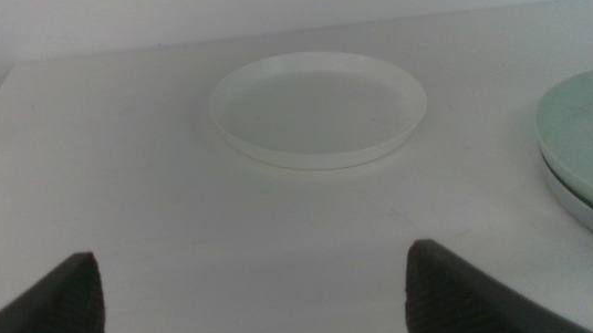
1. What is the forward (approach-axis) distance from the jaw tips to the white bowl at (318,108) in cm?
Estimated 33.5 cm.
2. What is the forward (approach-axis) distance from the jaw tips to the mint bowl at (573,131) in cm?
Estimated 26.5 cm.
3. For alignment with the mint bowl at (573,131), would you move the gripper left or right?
Right, that's it.
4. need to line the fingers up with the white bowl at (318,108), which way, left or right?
That's right.
